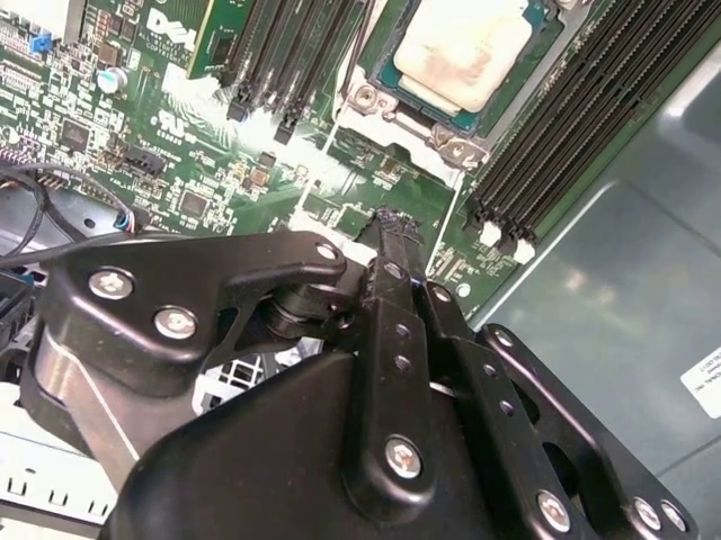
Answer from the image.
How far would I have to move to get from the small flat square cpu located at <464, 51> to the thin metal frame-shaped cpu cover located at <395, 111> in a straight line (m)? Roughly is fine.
0.04 m

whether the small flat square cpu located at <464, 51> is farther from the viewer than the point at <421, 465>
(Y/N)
Y

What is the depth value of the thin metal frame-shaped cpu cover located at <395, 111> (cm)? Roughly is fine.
19 cm

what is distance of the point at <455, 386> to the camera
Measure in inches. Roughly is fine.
4 in

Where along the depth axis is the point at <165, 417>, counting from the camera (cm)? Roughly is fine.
7 cm

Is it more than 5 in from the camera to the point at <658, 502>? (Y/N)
N

